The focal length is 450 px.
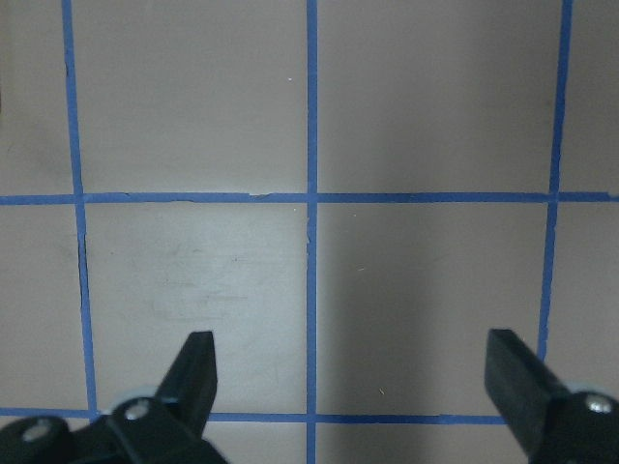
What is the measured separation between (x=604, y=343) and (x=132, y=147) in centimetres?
51.9

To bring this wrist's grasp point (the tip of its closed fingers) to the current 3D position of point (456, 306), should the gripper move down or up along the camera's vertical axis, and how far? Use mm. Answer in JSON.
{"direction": "down", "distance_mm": 40}

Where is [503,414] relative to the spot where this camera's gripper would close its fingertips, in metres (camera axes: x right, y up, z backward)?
(0.043, -0.015, 0.028)

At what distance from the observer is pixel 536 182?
44.4 centimetres

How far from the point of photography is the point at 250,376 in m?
0.479

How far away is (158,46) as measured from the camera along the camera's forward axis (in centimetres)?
43.6

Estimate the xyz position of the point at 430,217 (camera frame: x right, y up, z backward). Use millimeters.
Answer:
(113, 13, -451)

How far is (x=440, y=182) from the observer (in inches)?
17.56

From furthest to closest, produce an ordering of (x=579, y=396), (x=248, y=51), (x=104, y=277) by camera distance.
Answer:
(x=104, y=277) > (x=248, y=51) > (x=579, y=396)

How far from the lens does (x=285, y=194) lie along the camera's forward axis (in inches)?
17.80

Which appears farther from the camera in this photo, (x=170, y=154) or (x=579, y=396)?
(x=170, y=154)

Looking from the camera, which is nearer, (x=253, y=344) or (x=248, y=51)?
(x=248, y=51)

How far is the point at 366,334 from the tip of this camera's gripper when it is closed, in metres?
0.320

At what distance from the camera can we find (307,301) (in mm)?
466

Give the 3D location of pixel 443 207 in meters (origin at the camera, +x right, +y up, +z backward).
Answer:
(0.125, 0.023, -0.449)

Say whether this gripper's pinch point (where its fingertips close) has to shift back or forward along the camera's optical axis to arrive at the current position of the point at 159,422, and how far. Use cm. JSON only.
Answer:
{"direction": "back", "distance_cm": 6.4}

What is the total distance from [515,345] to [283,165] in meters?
0.346

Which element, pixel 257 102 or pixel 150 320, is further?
pixel 150 320

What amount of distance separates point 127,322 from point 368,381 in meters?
0.260

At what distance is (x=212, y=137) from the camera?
447mm

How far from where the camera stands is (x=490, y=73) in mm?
431

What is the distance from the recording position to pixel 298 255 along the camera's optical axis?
0.460 meters

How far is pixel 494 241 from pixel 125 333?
1.288 feet

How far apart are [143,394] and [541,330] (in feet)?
1.387

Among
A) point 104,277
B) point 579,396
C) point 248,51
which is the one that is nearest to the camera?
point 579,396

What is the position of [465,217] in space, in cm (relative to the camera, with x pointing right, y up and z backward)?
(14.8, 1.2, -45.0)

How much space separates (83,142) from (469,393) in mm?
472
